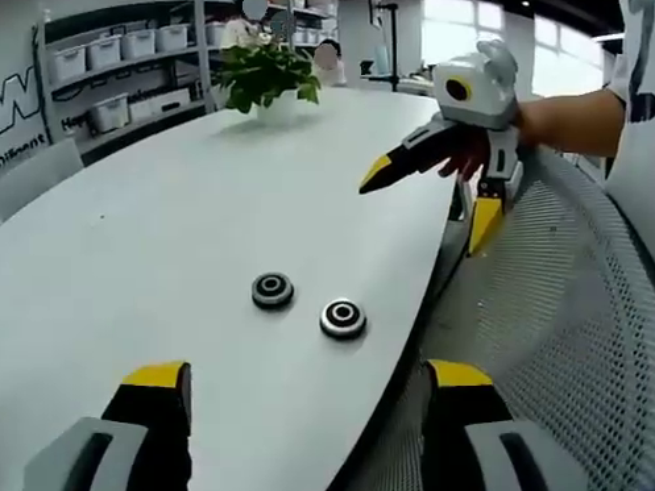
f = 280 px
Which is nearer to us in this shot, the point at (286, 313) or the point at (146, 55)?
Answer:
The point at (286, 313)
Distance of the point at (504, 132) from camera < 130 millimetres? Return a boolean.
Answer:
False
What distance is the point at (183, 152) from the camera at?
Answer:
744 millimetres
